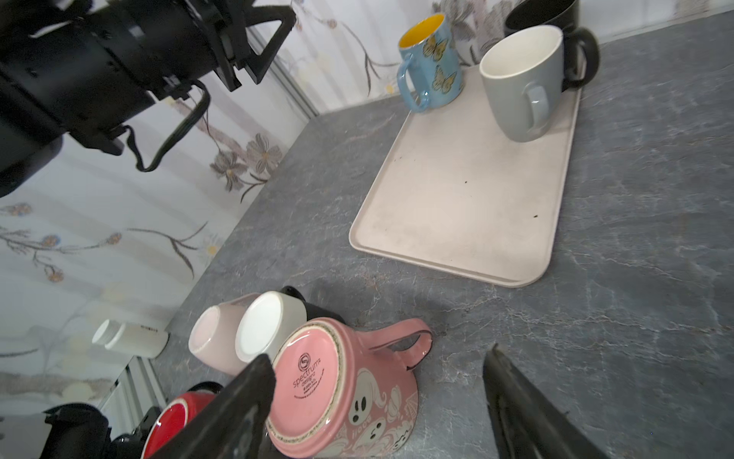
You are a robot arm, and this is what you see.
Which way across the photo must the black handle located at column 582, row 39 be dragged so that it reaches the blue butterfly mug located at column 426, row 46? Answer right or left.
left
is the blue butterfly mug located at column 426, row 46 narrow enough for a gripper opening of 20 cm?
yes
